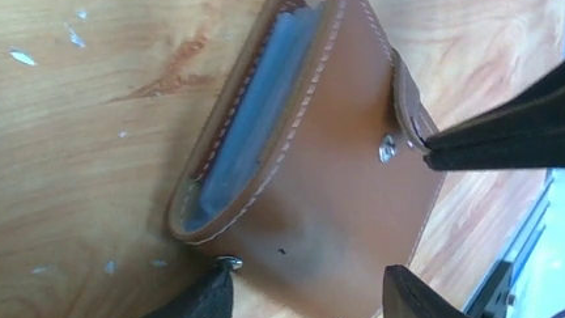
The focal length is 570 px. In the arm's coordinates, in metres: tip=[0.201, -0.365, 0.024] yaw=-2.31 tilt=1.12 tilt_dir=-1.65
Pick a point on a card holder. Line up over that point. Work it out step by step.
Card holder: at (321, 223)
Spot straight below the gripper: (292, 273)
Error right in the image ≈ 0.006 m
Error up in the image ≈ 0.013 m
Image right, in the arm's axes = (cos(yaw), sin(yaw)) = (cos(-2.31), sin(-2.31)) = (-0.674, -0.739)
Image up, in the arm's axes = (-sin(yaw), cos(yaw)) = (0.739, -0.674)
Move = error right × image right + error up × image up = 0.006 × (-0.674, -0.739) + 0.013 × (0.739, -0.674) = (0.006, -0.013) m
Target = tip + move = (0.201, -0.365) + (0.006, -0.013) = (0.207, -0.378) m
Distance to move = √(0.006² + (-0.013)²) = 0.014 m
Lined up to begin with (within 0.02 m)? 0.014 < 0.02, so yes
